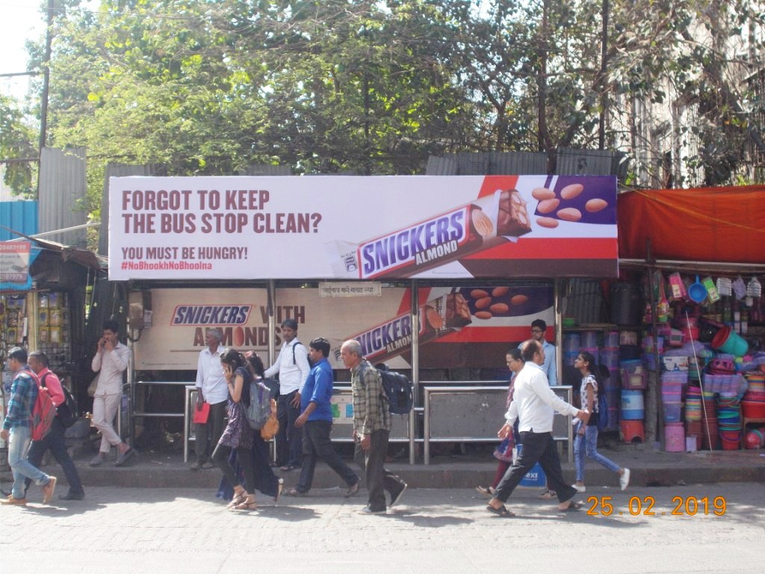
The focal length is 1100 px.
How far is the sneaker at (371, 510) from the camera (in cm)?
1062.0
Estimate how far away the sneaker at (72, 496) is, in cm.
1148.0
